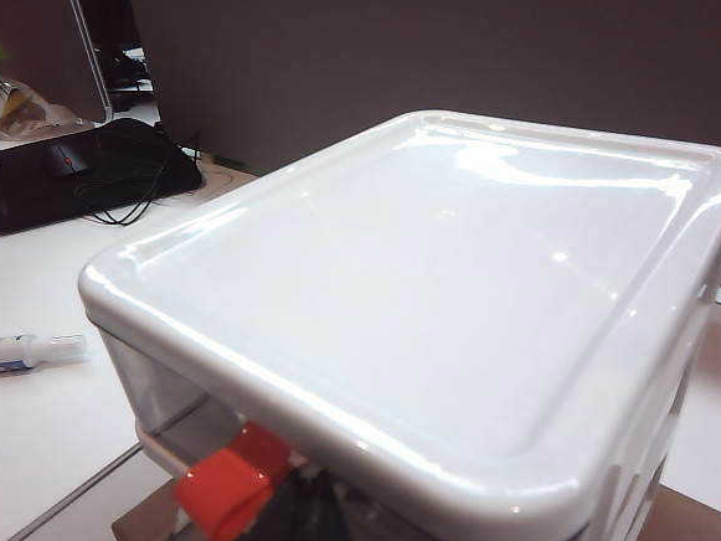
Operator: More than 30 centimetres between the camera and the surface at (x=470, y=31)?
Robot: yes
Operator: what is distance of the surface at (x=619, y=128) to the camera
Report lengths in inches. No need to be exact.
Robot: around 19 inches
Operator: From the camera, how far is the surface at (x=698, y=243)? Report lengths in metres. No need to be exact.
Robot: around 0.14 metres
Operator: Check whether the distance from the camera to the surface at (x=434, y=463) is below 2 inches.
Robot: no
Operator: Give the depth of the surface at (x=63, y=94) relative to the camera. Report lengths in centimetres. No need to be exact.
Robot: around 116 centimetres
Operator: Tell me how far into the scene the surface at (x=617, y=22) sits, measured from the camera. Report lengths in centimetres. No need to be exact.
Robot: around 45 centimetres
